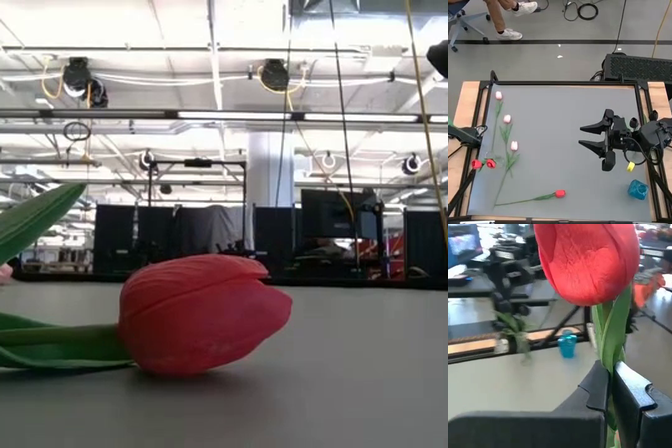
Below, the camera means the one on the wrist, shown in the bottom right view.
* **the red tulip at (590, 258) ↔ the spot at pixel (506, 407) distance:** 71 cm
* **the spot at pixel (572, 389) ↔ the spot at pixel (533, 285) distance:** 111 cm
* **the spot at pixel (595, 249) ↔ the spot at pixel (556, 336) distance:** 96 cm
